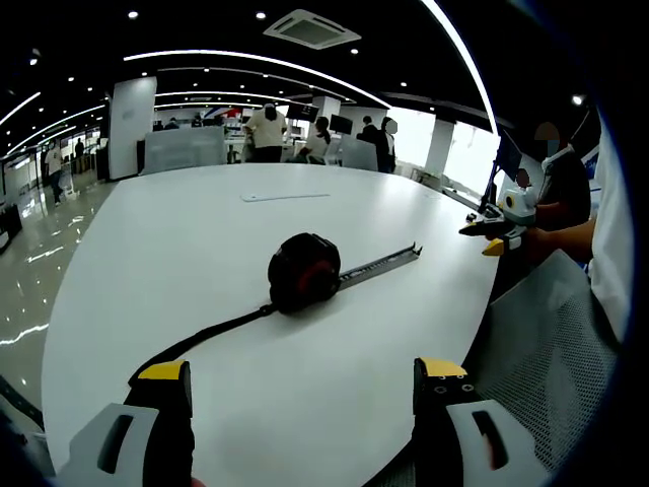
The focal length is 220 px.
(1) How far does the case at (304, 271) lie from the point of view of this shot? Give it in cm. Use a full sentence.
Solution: The case at (304, 271) is at a depth of 22.0 cm.
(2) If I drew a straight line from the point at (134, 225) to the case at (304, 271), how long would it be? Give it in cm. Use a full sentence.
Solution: Going straight from the point at (134, 225) to the case at (304, 271) covers 41.8 cm.
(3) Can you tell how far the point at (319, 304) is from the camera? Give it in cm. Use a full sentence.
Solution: Judging by eye, the point at (319, 304) is 26.9 cm from the camera.
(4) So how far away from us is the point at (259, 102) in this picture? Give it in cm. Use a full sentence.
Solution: The scene depth at the point at (259, 102) is 586.4 cm.
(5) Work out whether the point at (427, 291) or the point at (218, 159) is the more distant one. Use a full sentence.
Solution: Seen from the camera, of the point at (427, 291) and the point at (218, 159) the further one is the point at (218, 159).
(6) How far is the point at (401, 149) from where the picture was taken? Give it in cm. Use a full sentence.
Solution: The point at (401, 149) lies at roughly 570.7 cm from the camera.
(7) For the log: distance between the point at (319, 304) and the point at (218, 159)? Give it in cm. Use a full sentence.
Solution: Measured in 3D, the distance from the point at (319, 304) to the point at (218, 159) is 106.7 cm.
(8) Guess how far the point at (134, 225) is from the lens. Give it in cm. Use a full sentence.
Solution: The camera sees the point at (134, 225) at a depth of 35.0 cm.
